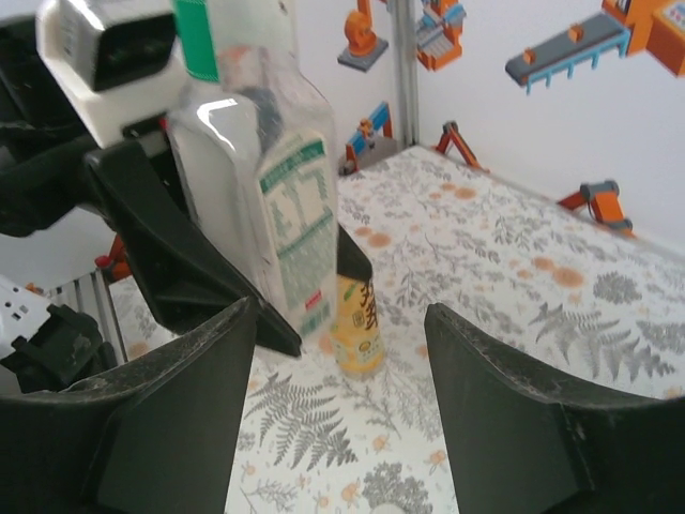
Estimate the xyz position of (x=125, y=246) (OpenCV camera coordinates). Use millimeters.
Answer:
(-102, -4, 195)

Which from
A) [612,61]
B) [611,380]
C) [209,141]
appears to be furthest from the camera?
[612,61]

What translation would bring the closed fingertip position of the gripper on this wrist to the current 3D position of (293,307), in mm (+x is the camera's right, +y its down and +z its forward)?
(-22, 5, 48)

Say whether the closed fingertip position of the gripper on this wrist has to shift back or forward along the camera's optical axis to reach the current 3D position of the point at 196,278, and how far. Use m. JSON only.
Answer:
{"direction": "forward", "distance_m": 0.051}

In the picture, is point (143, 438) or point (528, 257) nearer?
point (143, 438)

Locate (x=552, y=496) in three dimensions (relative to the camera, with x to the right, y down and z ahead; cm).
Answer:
(3.2, 3.7, 6.4)

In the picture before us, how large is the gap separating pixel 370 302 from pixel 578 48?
0.504 meters

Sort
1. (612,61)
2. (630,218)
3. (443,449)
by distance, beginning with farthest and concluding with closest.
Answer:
(630,218) → (612,61) → (443,449)

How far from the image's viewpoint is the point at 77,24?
0.525 feet

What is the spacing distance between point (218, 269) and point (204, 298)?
2.0 centimetres

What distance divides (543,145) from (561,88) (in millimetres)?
103

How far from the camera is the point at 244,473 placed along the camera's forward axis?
44.9cm

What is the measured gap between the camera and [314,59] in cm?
81.4

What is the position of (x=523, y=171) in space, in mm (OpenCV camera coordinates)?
(343, -160, 801)

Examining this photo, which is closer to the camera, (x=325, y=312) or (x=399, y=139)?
(x=325, y=312)

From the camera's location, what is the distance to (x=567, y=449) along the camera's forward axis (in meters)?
0.055

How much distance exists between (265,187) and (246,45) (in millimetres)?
48

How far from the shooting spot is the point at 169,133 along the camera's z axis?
0.576ft

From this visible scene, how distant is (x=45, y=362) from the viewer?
1.456 ft

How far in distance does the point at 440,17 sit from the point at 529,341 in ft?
2.072

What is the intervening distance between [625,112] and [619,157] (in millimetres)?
68

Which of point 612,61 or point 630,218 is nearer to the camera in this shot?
point 612,61

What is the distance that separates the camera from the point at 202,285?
20.1 cm

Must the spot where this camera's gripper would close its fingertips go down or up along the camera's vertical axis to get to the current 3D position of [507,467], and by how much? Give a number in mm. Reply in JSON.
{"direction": "down", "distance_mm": 19}

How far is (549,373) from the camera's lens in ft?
0.277

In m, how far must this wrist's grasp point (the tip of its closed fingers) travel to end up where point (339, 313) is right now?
0.293

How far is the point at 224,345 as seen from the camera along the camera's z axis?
0.361 feet
